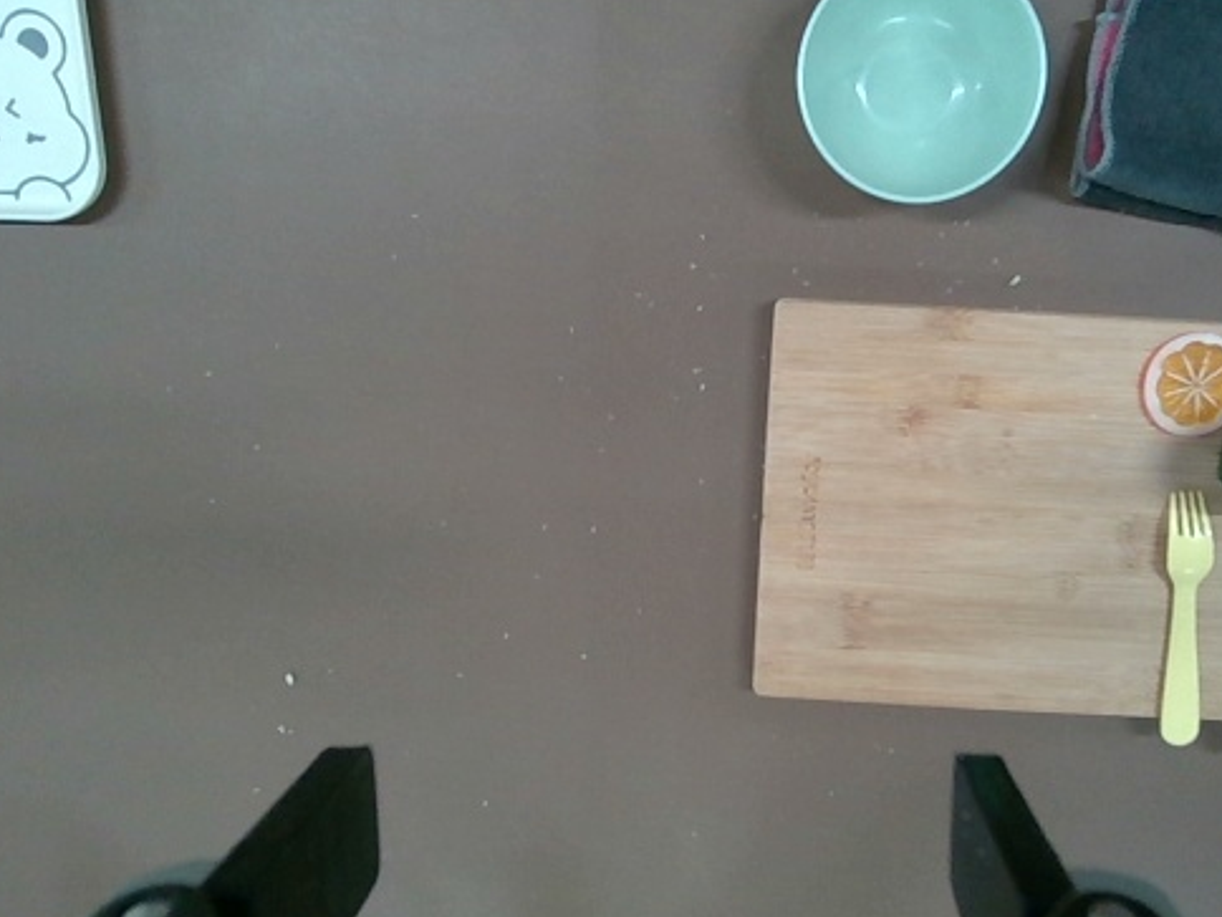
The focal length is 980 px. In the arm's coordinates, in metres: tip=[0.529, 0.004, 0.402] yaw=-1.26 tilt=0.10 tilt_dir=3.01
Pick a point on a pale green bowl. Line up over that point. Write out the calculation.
Pale green bowl: at (925, 44)
Spot straight below the gripper: (741, 382)
Offset right in the image ≈ 0.098 m
Offset up in the image ≈ 0.178 m
Image right, in the arm's axes = (cos(yaw), sin(yaw)) = (cos(-1.26), sin(-1.26)) = (0.306, -0.952)
Image up, in the arm's axes = (-sin(yaw), cos(yaw)) = (0.952, 0.306)
Move = offset right × image right + offset up × image up = 0.098 × (0.306, -0.952) + 0.178 × (0.952, 0.306) = (0.199, -0.039) m
New position = tip + move = (0.529, 0.004) + (0.199, -0.039) = (0.728, -0.035) m
Length of the move = √(0.199² + (-0.039)²) = 0.203 m
Already lined up (within 0.02 m)? 0.203 ≥ 0.02, so no
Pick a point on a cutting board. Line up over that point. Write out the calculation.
Cutting board: at (970, 473)
Spot straight below the gripper: (741, 382)
Offset right in the image ≈ 0.130 m
Offset up in the image ≈ -0.051 m
Image right, in the arm's axes = (cos(yaw), sin(yaw)) = (cos(-1.26), sin(-1.26)) = (0.306, -0.952)
Image up, in the arm's axes = (-sin(yaw), cos(yaw)) = (0.952, 0.306)
Move = offset right × image right + offset up × image up = 0.130 × (0.306, -0.952) + (-0.051) × (0.952, 0.306) = (-0.009, -0.139) m
New position = tip + move = (0.529, 0.004) + (-0.009, -0.139) = (0.520, -0.135) m
Length of the move = √((-0.009)² + (-0.139)²) = 0.139 m
Already lined up (within 0.02 m)? 0.139 ≥ 0.02, so no
